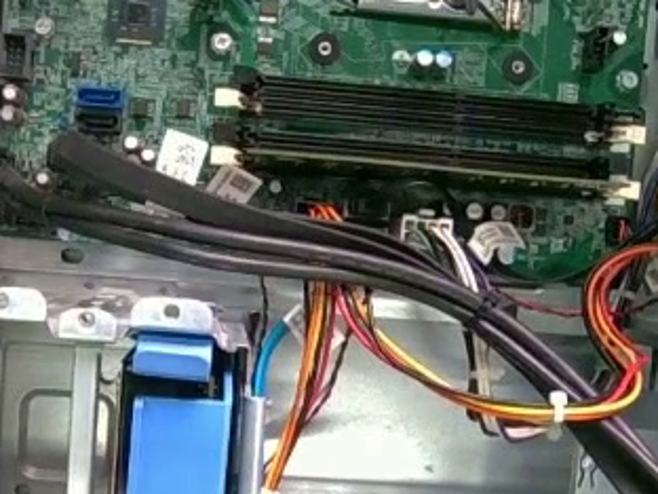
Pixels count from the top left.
Which one is closer up, the disk at [173, 444] or the spot at pixel [416, 243]?

disk at [173, 444]

Which one is closer up, the spot at pixel [593, 467] or the spot at pixel [414, 315]?

spot at pixel [593, 467]

For this image, determine the depth of the spot at pixel [313, 85]. Measure in cm. Leave out the unit.

31.6

What is the distance between the camera and the spot at pixel [627, 98], in cm? Leave out the unit.

33.7

From where this photo was taken, how far away is the spot at pixel [654, 214], in cm? Leave out the unit.

33.0

What distance separates the spot at pixel [515, 224] from the camera, in cm? Leave out the unit.

32.5

What's the straight distance from the spot at pixel [416, 243] over to the disk at [173, 444], in cm? Leave out the unit.

14.4

